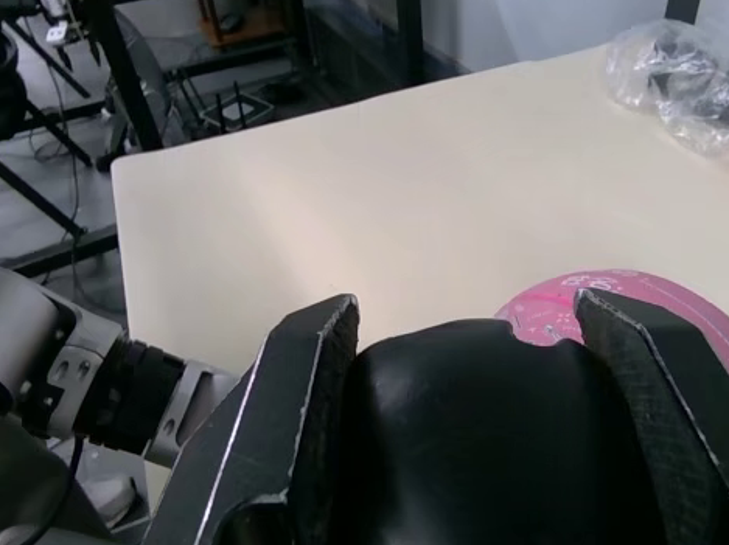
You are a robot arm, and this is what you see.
Could you tell me how far apart the point at <575, 494> and the point at <697, 156> really are?
A: 1.567 m B: 3.396 m C: 7.361 m D: 0.723 m
D
Camera distance of the point at <387, 435>?
A: 0.028 m B: 0.125 m C: 0.046 m D: 0.076 m
D
How much more distant than the point at <700, 348> is the point at <697, 156>?
A: 0.309 m B: 0.602 m
B
Length of the straight line joining the point at <700, 348> and the point at <505, 387>?
0.024 m.
Is it more than 0.14 m from the camera to the point at <575, 494>?
A: Yes B: No
B
